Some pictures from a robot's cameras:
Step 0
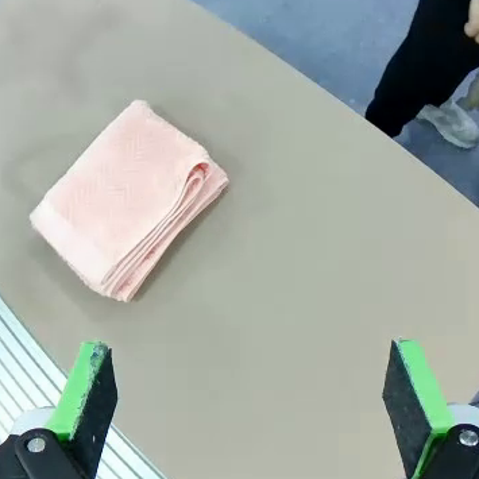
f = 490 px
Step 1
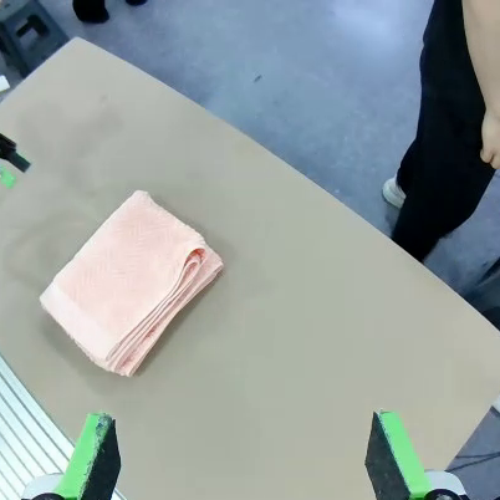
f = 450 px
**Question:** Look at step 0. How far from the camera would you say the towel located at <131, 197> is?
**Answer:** Approximately 689 mm

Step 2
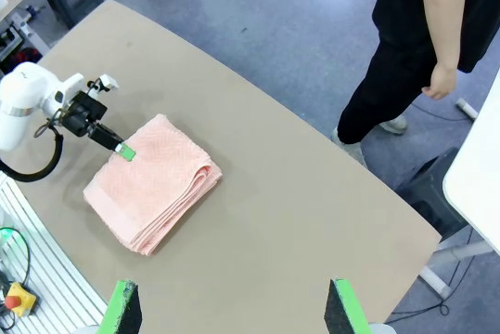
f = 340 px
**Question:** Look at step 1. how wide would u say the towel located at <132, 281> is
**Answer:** Approximately 252 mm

